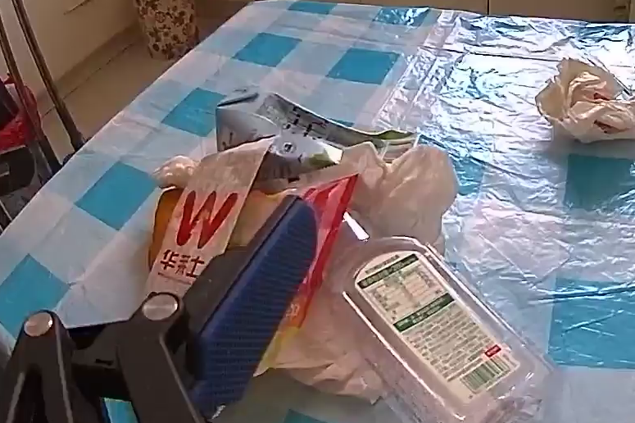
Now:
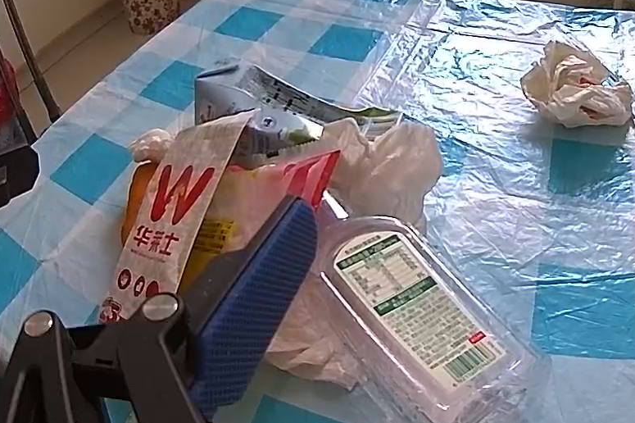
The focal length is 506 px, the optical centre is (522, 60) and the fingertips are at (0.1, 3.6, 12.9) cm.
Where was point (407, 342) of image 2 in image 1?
[426, 356]
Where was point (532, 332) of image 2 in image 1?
[549, 344]
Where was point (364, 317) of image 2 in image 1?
[384, 333]
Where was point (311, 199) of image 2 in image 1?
[332, 221]
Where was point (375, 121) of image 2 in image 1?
[393, 144]
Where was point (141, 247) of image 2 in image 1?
[168, 271]
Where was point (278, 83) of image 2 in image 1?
[297, 109]
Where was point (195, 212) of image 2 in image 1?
[220, 236]
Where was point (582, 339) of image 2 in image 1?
[597, 351]
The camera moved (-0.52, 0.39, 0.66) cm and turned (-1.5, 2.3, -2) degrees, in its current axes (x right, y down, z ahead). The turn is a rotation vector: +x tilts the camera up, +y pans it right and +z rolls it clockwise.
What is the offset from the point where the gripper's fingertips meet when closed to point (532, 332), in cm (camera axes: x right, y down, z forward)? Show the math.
Same point in image 1: (549, 344)
Lens distortion: too large to triangulate
Depth by eye ~ 21.9 cm
Right of the camera ~ 0.5 cm
Down from the camera ~ 13.1 cm
Offset = (right, down, depth) - fingertips = (0.5, 13.1, 21.9) - (0.1, 3.6, 12.9) = (0.4, 9.5, 9.0) cm
Between the fingers? no
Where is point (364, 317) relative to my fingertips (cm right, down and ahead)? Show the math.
Same point in image 1: (384, 333)
Lens distortion: too large to triangulate
Depth by eye ~ 15.9 cm
Right of the camera ~ -5.7 cm
Down from the camera ~ 9.3 cm
Offset = (right, down, depth) - fingertips = (-5.7, 9.3, 15.9) - (0.1, 3.6, 12.9) = (-5.8, 5.7, 3.0) cm
Between the fingers? no
